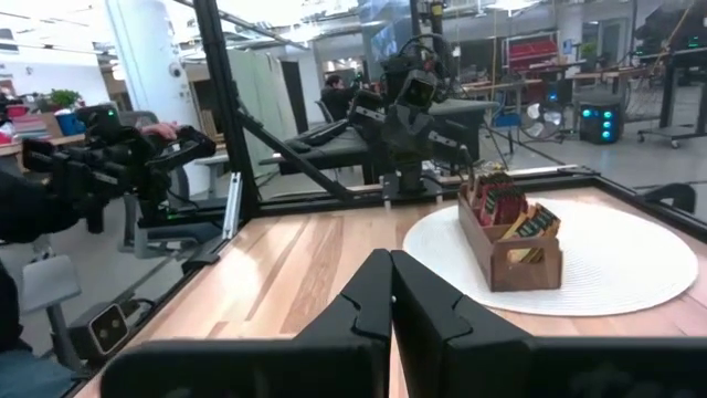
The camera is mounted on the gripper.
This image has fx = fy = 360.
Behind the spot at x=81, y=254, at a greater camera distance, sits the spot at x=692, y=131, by 86 cm.
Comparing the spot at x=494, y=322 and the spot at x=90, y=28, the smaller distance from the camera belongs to the spot at x=494, y=322.
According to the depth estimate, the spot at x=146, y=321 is 46 cm from the camera.
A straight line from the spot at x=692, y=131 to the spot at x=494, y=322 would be 531 cm long.
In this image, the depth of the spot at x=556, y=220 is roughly 41 cm.
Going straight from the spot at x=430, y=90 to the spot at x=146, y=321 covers 52 cm.
